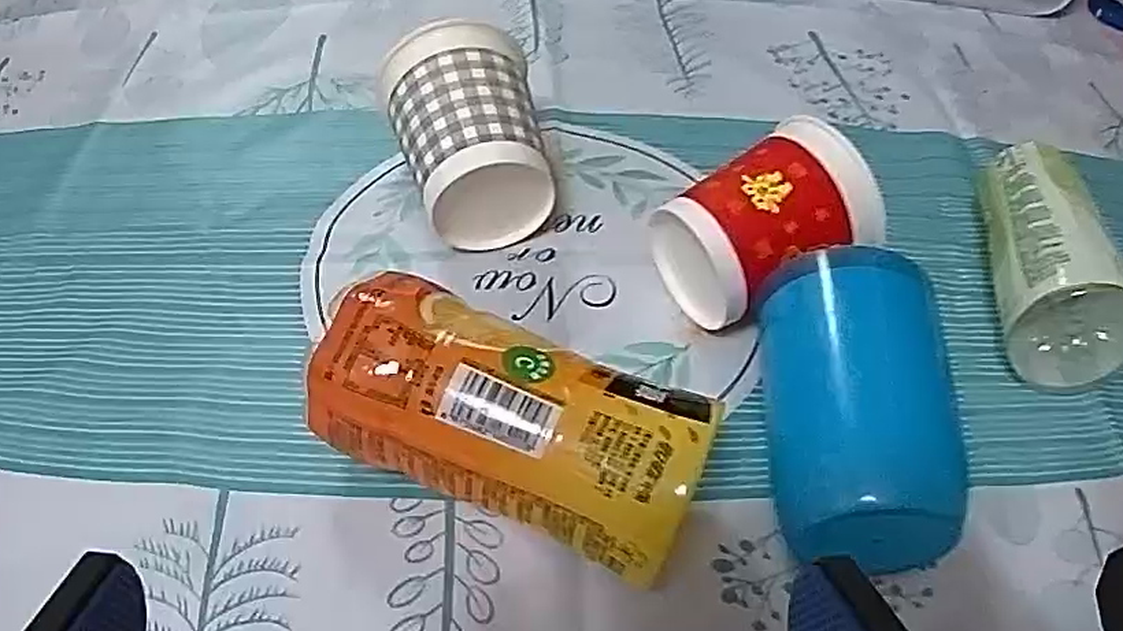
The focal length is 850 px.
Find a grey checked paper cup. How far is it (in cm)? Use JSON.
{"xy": [469, 130], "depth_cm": 33.1}
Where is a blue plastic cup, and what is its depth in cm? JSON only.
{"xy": [857, 404], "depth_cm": 24.3}
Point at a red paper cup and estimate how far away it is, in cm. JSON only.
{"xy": [762, 219], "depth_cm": 29.5}
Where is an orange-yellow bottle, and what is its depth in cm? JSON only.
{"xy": [510, 427], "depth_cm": 24.0}
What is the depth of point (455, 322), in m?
0.258
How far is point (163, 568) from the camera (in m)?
0.269
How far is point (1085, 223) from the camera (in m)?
0.279
